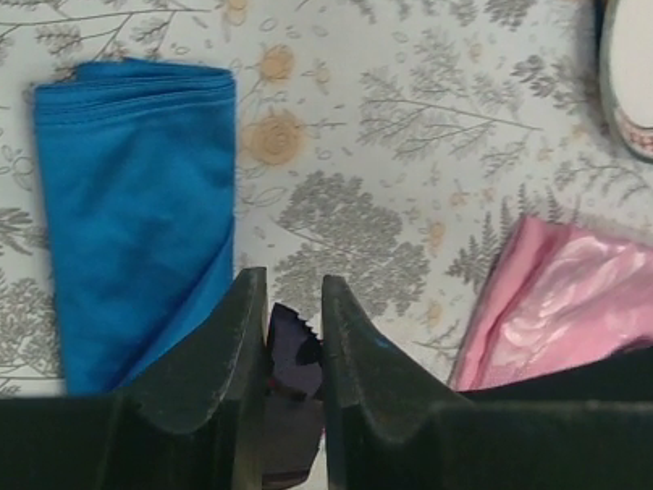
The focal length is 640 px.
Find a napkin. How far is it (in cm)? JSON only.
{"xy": [136, 136], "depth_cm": 28.0}
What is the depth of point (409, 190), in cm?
39.8
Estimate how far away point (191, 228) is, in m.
0.31
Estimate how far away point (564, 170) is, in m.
0.48
